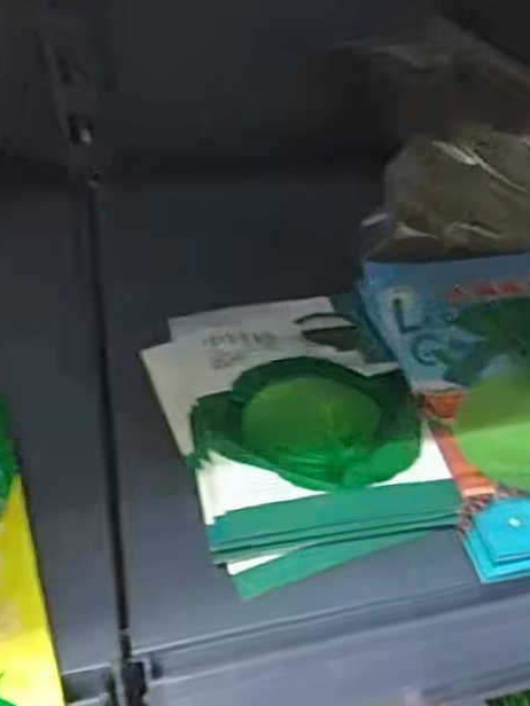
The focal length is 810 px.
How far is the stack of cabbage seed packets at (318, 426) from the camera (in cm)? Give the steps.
Edge pixels: (244, 305), (338, 565)
True span: about 12.1 cm
Apparent span = sqrt((338 - 244)^2 + (565 - 305)^2) = 276 px
Distance = focal length * true span / apparent span = 810 * 12.1 / 276 = 35.5 cm
